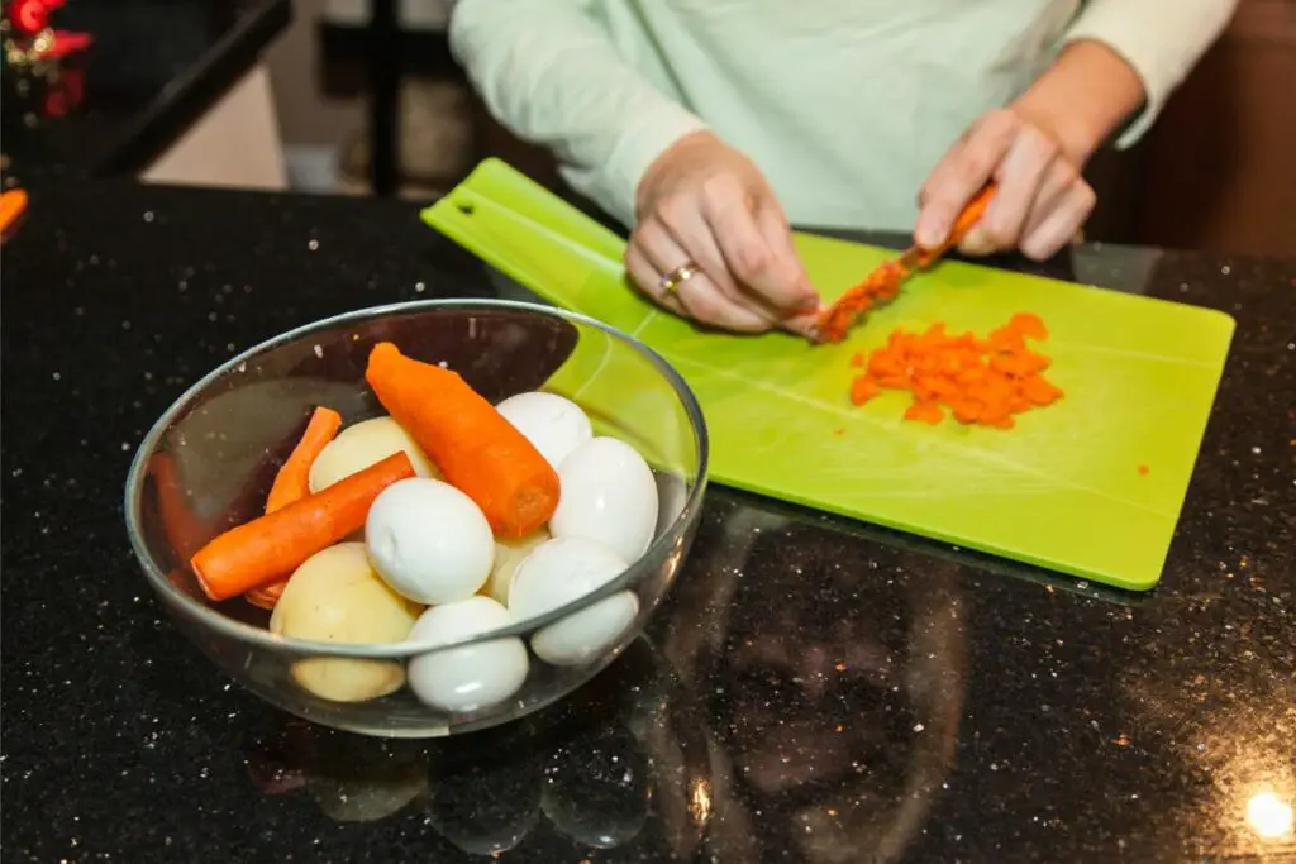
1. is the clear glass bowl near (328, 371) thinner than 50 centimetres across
Yep
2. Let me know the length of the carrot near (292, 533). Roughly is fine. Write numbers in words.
Nine centimetres
